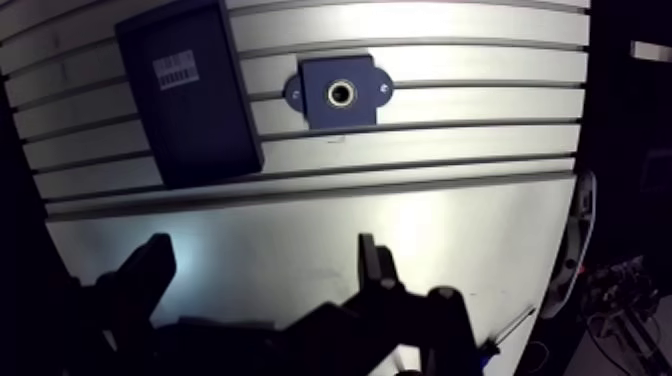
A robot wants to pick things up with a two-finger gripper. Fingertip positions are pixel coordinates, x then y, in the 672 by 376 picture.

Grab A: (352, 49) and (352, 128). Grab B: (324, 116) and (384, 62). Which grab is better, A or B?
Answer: A

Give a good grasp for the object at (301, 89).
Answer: [[339, 50], [358, 127]]

